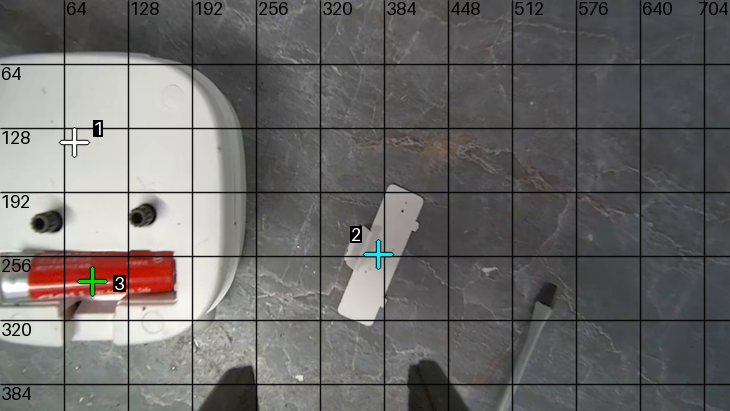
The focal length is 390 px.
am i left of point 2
Yep
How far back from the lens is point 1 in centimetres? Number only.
12.6
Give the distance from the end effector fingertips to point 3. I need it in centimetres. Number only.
8.6
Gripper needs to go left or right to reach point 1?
left
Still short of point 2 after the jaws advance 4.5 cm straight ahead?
Yep
